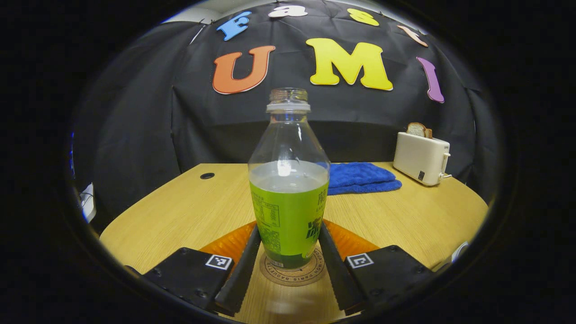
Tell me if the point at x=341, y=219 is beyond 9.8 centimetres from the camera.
Yes
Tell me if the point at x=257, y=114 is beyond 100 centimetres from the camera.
No
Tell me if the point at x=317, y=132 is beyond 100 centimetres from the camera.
No
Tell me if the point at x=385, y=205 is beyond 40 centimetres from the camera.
No
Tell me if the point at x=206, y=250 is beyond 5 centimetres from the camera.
Yes
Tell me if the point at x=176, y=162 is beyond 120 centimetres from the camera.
No
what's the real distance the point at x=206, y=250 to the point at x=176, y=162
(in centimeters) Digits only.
72.3
